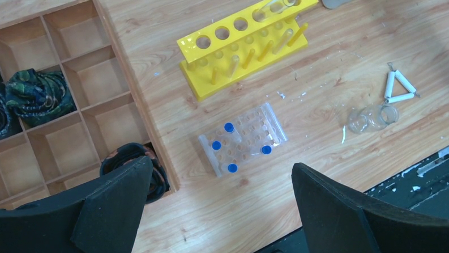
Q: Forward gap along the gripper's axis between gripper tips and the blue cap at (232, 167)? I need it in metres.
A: 0.11 m
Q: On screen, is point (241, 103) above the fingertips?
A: Yes
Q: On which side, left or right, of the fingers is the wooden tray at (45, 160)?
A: Left
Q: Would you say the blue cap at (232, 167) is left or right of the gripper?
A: Right
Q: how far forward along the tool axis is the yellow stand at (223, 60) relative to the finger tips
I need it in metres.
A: 0.30 m
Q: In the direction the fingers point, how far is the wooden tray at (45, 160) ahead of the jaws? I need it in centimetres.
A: 12 cm
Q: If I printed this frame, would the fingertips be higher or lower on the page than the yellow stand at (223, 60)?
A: Lower
